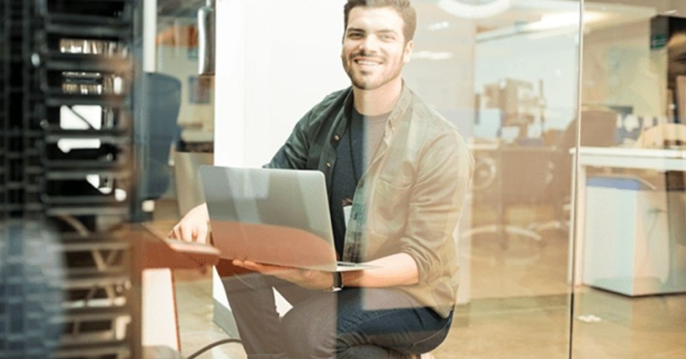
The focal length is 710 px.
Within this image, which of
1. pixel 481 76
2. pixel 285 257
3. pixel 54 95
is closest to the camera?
pixel 54 95

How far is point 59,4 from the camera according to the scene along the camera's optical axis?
222 millimetres

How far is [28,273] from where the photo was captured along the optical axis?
8.8 inches

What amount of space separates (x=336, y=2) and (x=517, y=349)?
1540 mm

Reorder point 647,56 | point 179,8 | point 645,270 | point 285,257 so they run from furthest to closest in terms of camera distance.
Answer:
point 647,56
point 645,270
point 285,257
point 179,8

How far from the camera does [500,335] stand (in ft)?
7.91

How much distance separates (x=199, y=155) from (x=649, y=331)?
7.54ft

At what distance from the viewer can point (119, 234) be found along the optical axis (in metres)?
0.23

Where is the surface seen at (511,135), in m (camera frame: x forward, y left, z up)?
(4.86, -1.15, 0.30)

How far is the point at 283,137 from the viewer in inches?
41.5

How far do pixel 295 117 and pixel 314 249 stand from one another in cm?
20

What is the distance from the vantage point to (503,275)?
11.4 feet

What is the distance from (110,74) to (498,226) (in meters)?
4.15

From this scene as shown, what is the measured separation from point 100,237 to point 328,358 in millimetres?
1059

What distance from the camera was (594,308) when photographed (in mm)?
2959

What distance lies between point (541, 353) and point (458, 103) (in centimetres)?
99

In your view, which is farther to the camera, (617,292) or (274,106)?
(617,292)

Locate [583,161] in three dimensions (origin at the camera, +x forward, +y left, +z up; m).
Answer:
(3.54, -1.20, 0.09)

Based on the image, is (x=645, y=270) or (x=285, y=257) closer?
(x=285, y=257)

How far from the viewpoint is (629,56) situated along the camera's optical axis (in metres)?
6.24

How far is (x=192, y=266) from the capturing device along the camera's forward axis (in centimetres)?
66

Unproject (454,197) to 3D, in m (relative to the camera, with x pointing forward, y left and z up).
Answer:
(1.49, -0.23, -0.04)

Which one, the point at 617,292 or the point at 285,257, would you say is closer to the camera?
the point at 285,257
